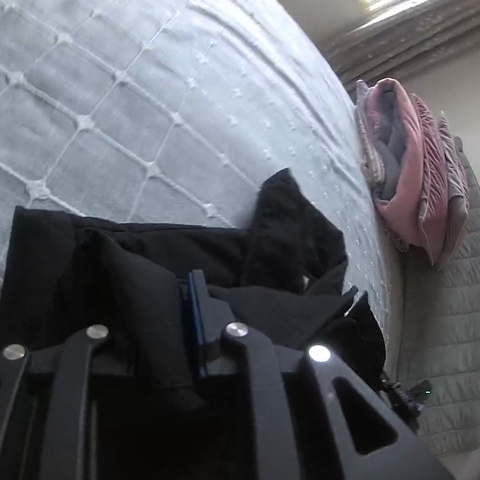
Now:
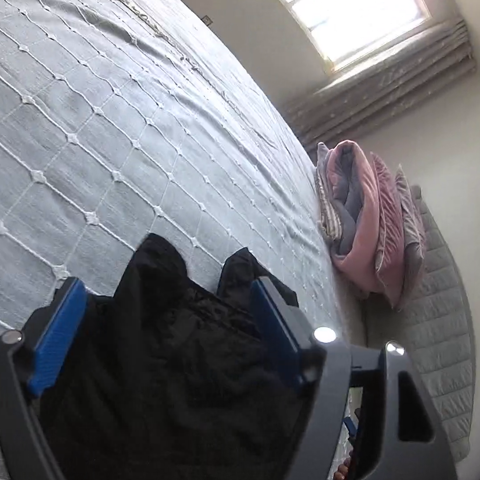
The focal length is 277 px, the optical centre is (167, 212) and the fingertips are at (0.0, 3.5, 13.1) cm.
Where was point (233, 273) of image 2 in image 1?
[272, 198]
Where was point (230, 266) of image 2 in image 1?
[269, 190]
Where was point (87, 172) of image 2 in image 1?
[81, 73]
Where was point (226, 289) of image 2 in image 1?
[264, 218]
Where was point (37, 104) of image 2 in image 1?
[22, 9]
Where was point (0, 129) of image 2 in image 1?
out of view
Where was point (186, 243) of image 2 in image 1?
[213, 160]
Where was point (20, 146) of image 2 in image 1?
out of view
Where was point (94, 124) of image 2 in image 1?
[94, 24]
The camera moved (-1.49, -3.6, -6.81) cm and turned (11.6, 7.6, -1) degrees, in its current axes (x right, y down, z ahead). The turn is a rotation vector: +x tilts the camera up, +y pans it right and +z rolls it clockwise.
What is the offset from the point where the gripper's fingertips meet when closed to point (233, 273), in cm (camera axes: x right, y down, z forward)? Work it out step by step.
In image 1: (272, 198)
Lens distortion: too large to triangulate
Depth ≈ 35.2 cm
Right of the camera ≈ 8.6 cm
Down from the camera ≈ 8.0 cm
Offset = (right, down, depth) - fingertips = (8.6, 8.0, 35.2) - (0.0, 3.5, 13.1) = (8.6, 4.5, 22.1) cm
Between the fingers? no
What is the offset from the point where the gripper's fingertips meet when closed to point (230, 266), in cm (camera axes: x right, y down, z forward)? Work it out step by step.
In image 1: (269, 190)
Lens distortion: too large to triangulate
Depth ≈ 35.8 cm
Right of the camera ≈ 8.4 cm
Down from the camera ≈ 7.2 cm
Offset = (right, down, depth) - fingertips = (8.4, 7.2, 35.8) - (0.0, 3.5, 13.1) = (8.4, 3.7, 22.7) cm
Between the fingers? no
